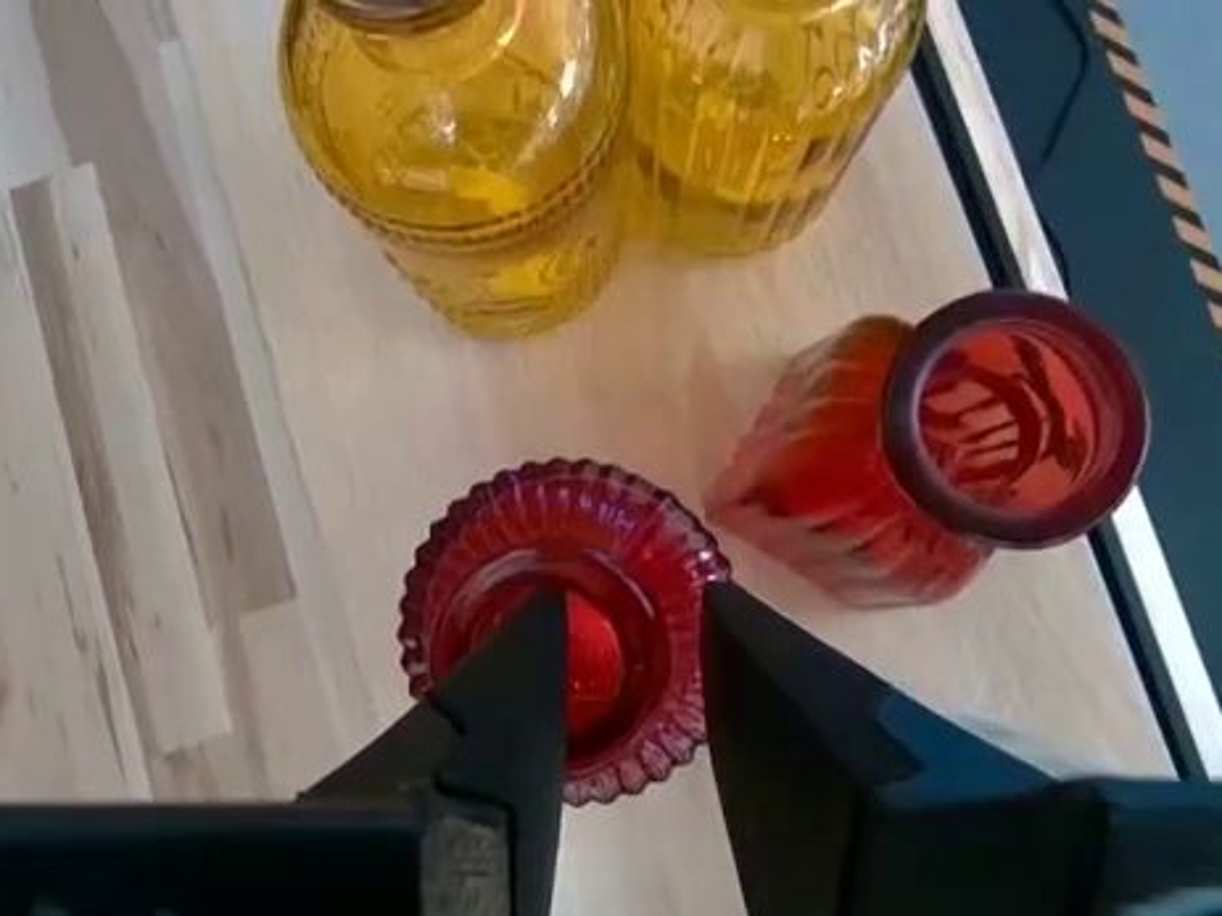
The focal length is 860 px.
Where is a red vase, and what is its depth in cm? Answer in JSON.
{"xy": [932, 450], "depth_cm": 12.8}
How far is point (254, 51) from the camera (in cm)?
25.2
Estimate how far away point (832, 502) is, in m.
0.160
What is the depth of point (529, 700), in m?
0.075
